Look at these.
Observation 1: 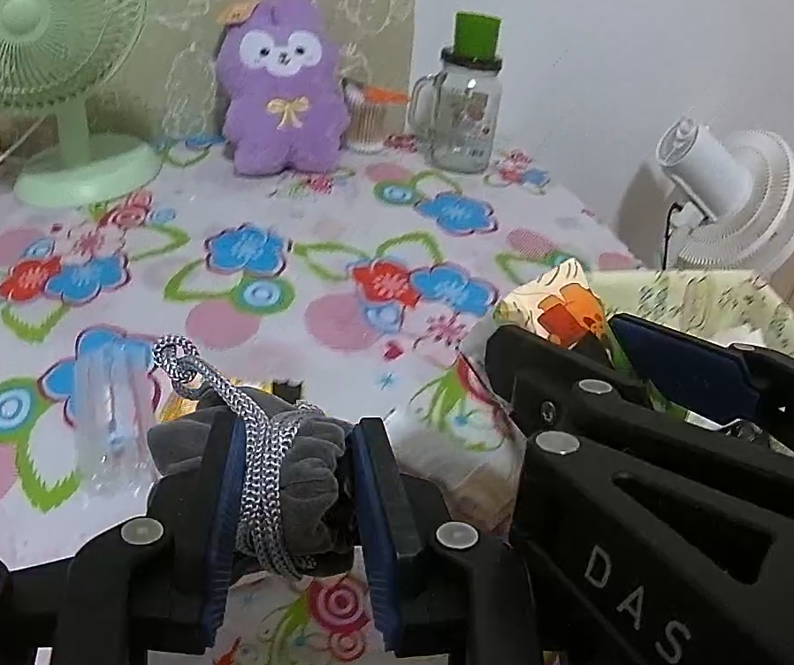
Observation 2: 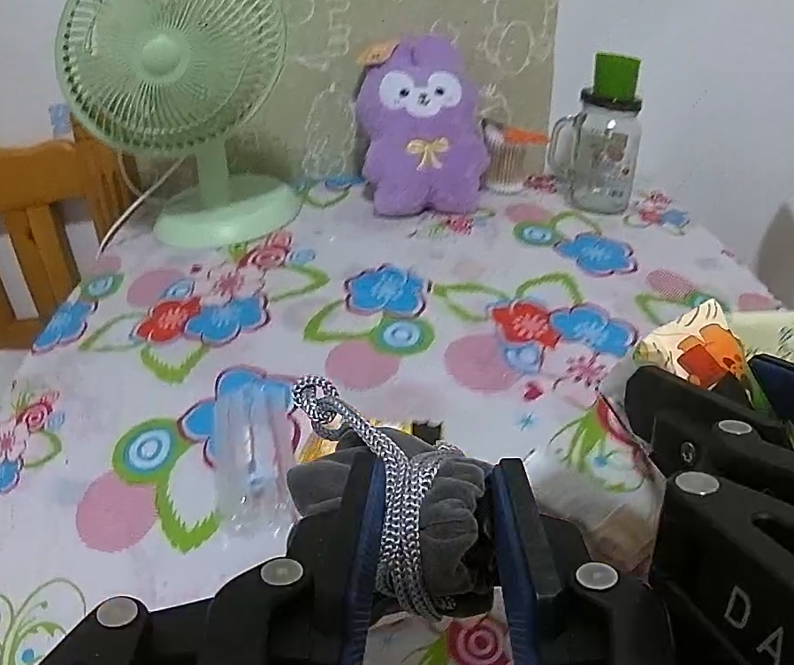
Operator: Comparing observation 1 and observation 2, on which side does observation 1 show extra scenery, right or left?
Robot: Right.
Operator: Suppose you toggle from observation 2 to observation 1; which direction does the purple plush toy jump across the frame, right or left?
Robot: Left.
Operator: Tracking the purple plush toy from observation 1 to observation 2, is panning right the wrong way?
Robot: No.
